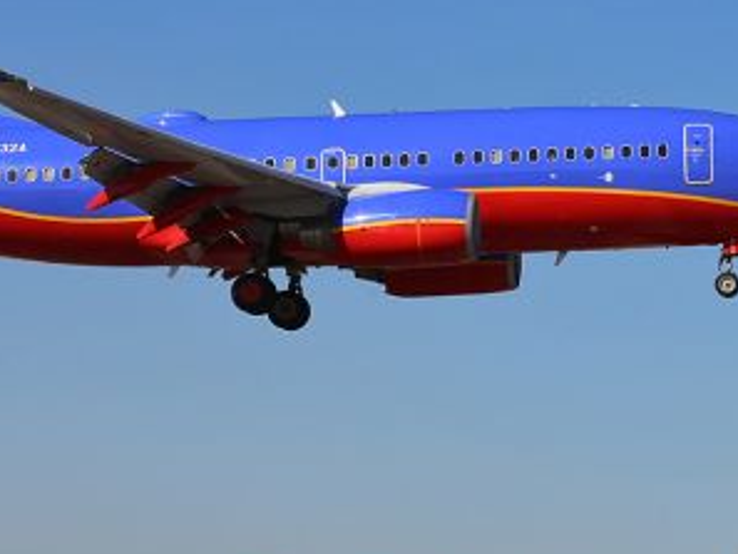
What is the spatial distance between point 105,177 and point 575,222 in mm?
8792

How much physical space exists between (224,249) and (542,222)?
6.40 m

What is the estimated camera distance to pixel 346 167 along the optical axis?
42288mm

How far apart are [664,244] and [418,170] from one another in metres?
4.86

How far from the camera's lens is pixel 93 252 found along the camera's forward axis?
45.4 metres

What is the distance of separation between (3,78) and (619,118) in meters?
12.1

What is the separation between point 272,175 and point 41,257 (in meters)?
7.99

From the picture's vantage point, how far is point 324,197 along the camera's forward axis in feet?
134

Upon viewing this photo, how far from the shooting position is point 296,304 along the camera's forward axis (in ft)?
144

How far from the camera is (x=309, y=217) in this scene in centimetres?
4155

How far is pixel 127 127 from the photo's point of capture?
3910cm

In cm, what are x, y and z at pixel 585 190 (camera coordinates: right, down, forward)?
(395, -159, 4096)

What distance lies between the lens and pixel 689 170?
41.3m

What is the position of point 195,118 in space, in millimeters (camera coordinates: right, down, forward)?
(-3533, -3231, 45122)

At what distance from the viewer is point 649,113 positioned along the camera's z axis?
4242cm

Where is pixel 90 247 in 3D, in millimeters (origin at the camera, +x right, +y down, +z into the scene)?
(-5686, -612, 45260)

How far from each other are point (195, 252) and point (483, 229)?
5854 millimetres

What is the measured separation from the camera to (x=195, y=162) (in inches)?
1584
